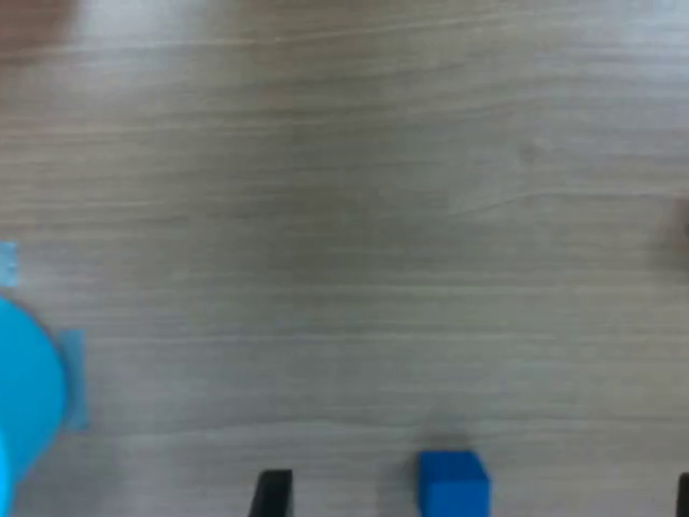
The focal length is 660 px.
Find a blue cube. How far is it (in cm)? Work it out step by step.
Location: (453, 478)
Edge pixels: (419, 484), (489, 484)
Size in pixels = 489 - 419 = 70 px
True size ~ 2.9 cm
Distance from the camera = focal length * true size / size in pixels = 660 * 2.9 / 70 = 27.3 cm
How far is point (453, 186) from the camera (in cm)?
26.5
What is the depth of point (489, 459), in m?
0.29
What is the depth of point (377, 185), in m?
0.26
